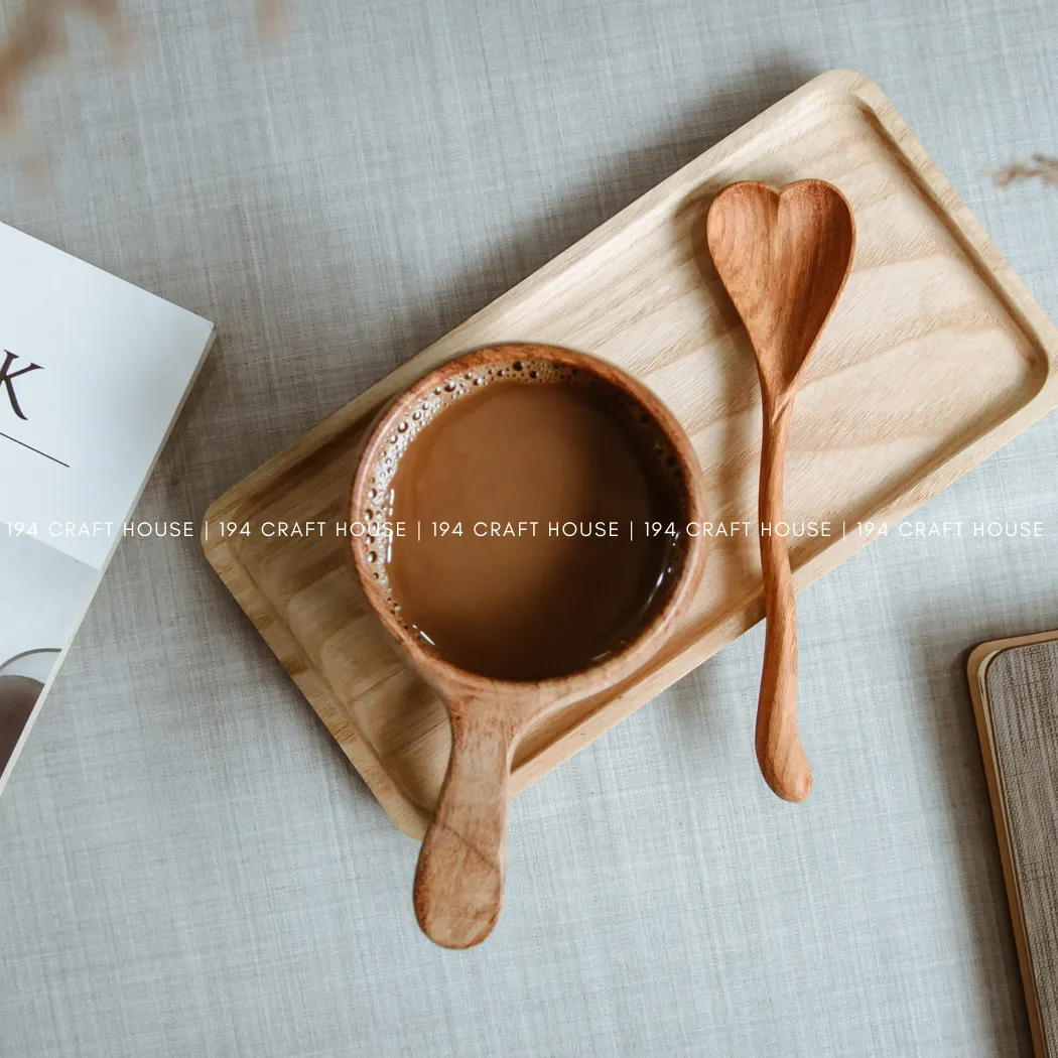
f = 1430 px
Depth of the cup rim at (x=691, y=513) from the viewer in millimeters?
343
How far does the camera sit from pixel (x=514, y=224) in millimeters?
414
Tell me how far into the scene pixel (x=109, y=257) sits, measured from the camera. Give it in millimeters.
412
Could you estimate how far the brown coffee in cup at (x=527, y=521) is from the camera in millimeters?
368
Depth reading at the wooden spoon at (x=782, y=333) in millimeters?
390
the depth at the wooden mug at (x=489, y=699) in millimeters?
341
